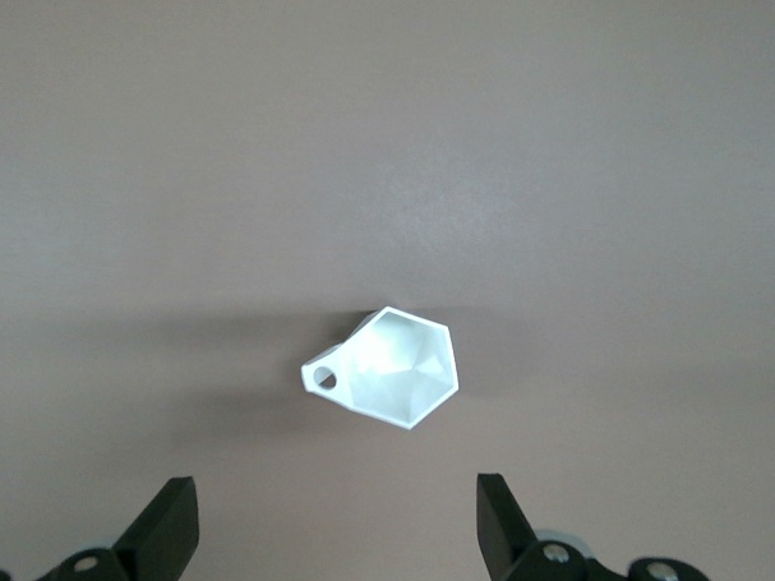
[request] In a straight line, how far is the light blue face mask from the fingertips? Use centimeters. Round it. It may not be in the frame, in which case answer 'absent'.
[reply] absent
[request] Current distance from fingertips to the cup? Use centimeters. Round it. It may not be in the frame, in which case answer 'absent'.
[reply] 25 centimeters, roughly.
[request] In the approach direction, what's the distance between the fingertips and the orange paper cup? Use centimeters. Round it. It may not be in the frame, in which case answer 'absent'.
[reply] absent
